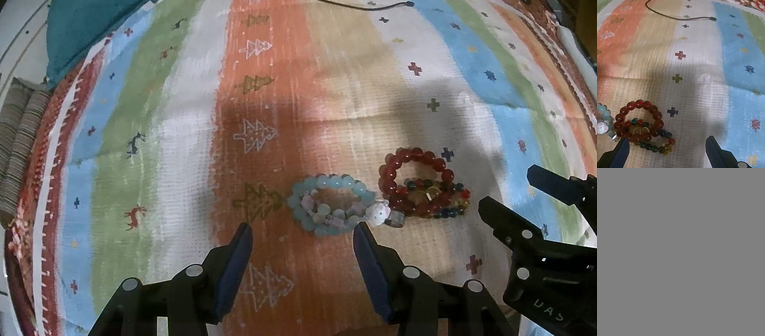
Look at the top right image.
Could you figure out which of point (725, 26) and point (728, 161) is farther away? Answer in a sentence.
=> Comparing point (725, 26) with point (728, 161), the object at greater depth is point (725, 26).
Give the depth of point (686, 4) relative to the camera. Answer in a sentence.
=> The distance from the camera to point (686, 4) comes out to 383 millimeters.
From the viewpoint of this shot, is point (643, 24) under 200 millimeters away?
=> no
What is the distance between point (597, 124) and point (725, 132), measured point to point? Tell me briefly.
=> The estimated distance from point (725, 132) to point (597, 124) is 185 millimeters.
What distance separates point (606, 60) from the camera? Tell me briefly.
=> The distance between the lens and point (606, 60) is 237 millimeters.
